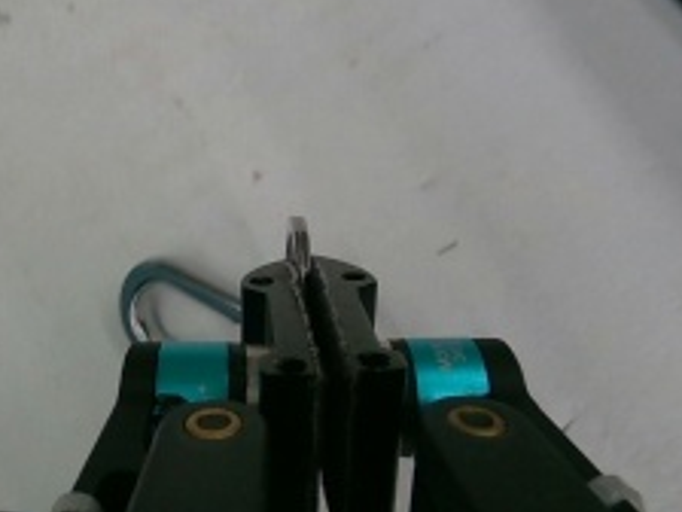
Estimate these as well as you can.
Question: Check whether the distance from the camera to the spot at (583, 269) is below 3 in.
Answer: no

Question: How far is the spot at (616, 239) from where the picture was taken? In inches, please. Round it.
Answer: 6 in

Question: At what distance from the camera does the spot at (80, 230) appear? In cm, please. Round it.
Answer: 14 cm

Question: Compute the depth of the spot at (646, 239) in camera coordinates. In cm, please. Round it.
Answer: 15 cm

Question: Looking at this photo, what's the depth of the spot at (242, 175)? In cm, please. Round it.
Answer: 15 cm

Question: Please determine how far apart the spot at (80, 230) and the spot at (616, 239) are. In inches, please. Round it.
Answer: 4 in

